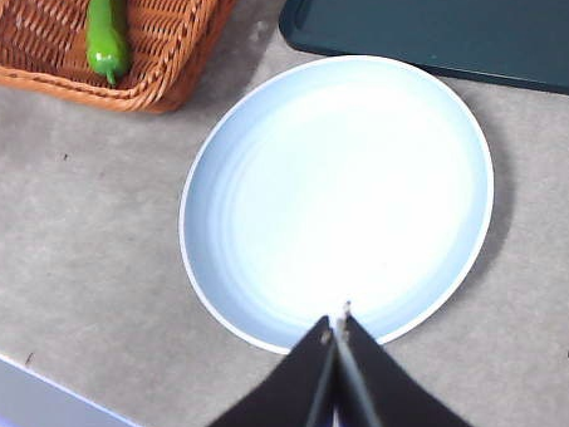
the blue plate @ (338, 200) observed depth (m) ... 0.366
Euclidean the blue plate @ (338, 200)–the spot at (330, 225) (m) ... 0.018
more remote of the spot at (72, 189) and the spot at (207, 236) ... spot at (72, 189)
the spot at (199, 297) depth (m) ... 0.352
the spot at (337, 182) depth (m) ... 0.372
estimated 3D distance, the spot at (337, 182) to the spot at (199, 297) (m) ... 0.114
